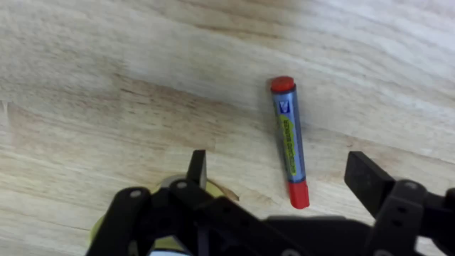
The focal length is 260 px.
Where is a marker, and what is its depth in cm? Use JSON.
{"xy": [283, 88], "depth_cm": 19.9}
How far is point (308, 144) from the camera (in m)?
0.236
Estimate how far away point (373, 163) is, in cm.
13.7
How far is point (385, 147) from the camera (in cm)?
23.2
